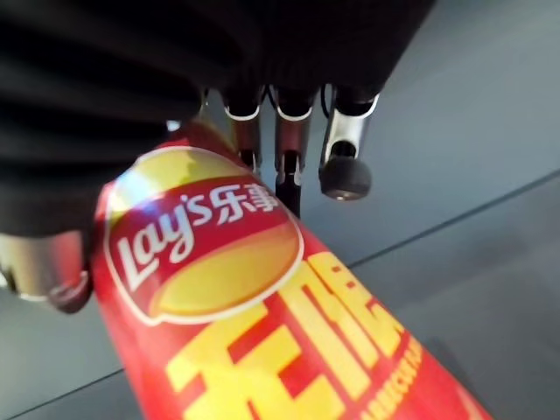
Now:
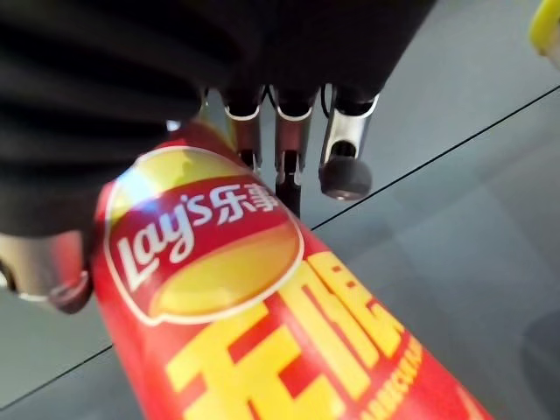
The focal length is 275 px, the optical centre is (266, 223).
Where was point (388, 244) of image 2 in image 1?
[505, 272]
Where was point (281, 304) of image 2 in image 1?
moved
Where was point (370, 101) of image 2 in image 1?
on the gripper
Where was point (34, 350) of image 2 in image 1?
hidden
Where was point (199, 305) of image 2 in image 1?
moved
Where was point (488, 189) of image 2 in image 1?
out of view
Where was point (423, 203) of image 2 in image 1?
[554, 225]
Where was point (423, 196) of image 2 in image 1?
[554, 216]
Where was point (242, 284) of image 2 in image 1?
moved
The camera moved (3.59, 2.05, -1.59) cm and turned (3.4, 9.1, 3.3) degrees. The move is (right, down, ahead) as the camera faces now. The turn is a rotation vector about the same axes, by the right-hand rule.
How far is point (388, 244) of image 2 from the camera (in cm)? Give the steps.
In image 1: (505, 272)
Lens distortion: small
Without the rotation = (505, 272) rotated by (-3.4, -9.1, -3.3) degrees = (442, 271)
Disparity in x = 442 - 388 = 54 px
Pixels from centre = 442 - 266 = 176 px
Depth = (focal length * move right - pixels from centre * move ahead) / disparity = (275 * 3.59 - 176 * (-1.59)) / 54 = (987.25 - (-279.84)) / 54 = 1267.09 / 54 = 23.5 cm
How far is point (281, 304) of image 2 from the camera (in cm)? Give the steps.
In image 1: it moved, so can't triangulate
Estimated depth ~ 6.4 cm
